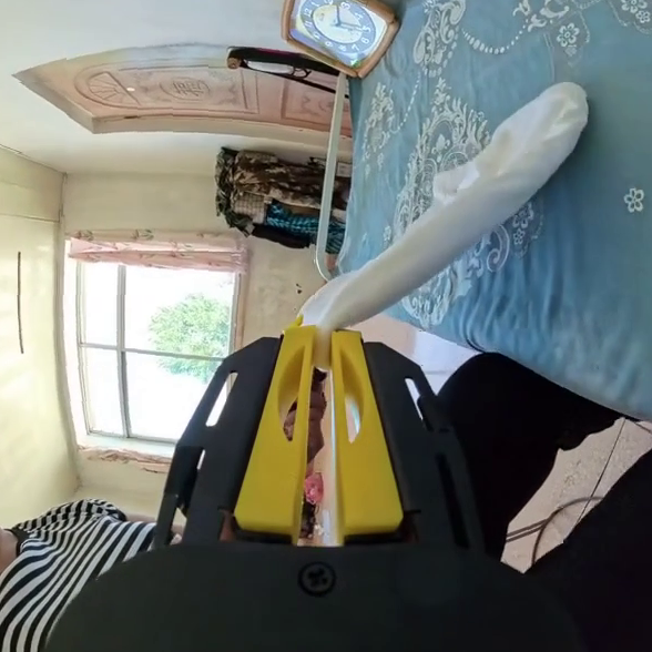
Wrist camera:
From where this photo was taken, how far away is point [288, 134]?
228.5 cm

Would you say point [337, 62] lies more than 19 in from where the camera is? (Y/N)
Y

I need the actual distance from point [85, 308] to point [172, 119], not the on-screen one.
294.5 cm

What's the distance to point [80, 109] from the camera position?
162.2 cm

